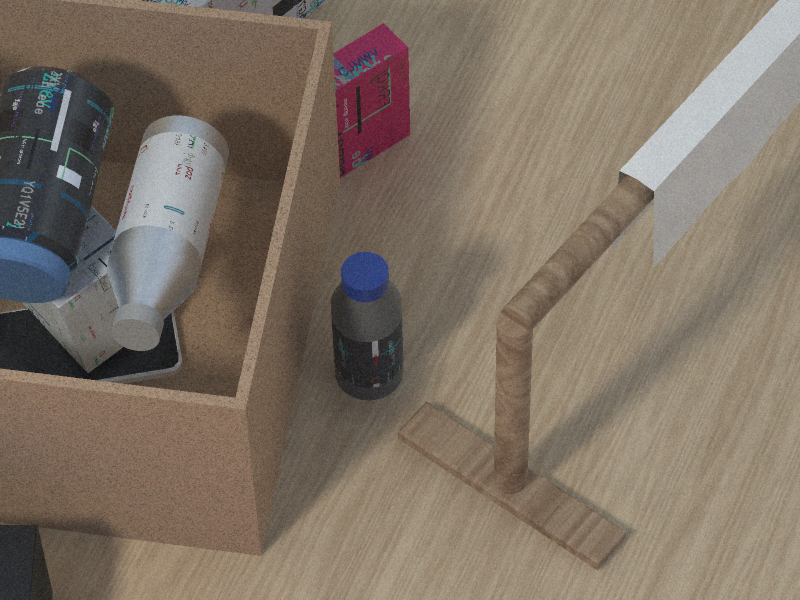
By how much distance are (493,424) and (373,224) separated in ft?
0.593

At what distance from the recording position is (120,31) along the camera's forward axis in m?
1.942

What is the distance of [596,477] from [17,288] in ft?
1.274

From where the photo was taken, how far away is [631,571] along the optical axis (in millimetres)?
1870

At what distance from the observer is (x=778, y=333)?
1.972 meters

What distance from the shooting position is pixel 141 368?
1951 mm

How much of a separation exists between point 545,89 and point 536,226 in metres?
0.120

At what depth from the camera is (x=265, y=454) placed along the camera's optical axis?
1.846m

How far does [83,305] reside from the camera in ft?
6.226

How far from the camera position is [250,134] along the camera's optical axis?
2.010m

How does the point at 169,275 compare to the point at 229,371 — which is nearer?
the point at 169,275

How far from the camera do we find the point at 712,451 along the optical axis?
75.60 inches

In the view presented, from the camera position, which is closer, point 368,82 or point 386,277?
point 386,277

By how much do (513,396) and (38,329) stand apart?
1.165ft

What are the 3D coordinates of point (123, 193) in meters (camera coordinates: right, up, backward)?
(-0.190, 0.073, -2.044)

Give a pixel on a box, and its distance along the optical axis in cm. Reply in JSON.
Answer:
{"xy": [371, 96], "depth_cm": 200.7}

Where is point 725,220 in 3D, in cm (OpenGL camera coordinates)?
(22.2, 5.4, -202.6)
